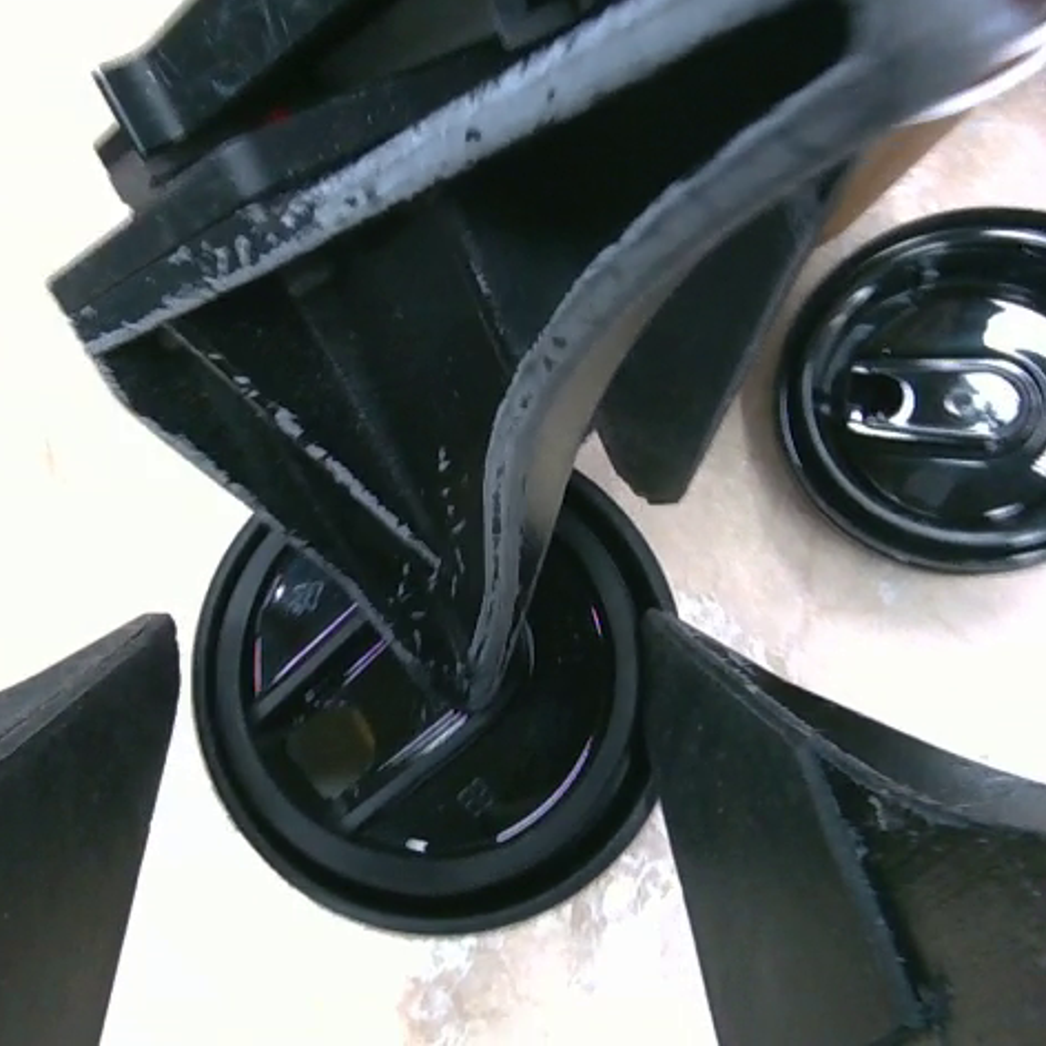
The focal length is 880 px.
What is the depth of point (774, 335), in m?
0.251
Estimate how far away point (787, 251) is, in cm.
13.0
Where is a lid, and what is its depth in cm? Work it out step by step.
Location: (942, 368)
Edge pixels: (941, 216), (941, 568)
Size in pixels = 568 - 216 = 352 px
Physical size: about 8.8 cm
Distance from the camera = focal length * physical size / size in pixels = 880 * 8.8 / 352 = 22.0 cm
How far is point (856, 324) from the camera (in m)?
0.223
